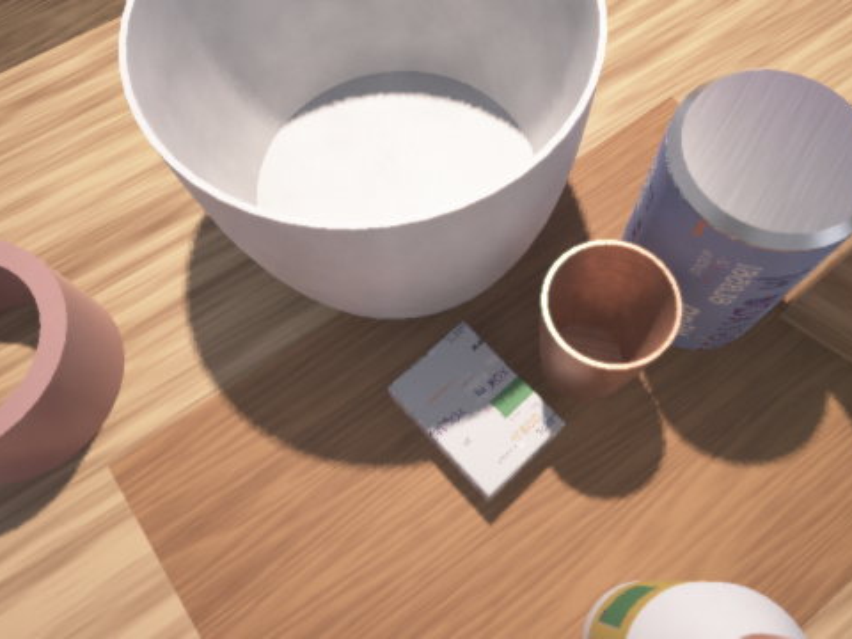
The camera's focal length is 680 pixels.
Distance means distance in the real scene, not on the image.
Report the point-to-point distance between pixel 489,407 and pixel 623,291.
75mm
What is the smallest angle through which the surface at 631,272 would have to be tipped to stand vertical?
3 degrees
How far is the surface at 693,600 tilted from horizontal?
64 degrees
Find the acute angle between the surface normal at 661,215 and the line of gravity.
90 degrees
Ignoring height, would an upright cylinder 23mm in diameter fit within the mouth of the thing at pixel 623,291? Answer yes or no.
yes
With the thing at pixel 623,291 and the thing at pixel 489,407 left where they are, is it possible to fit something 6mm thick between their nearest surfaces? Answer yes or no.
yes
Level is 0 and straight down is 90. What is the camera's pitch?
69 degrees
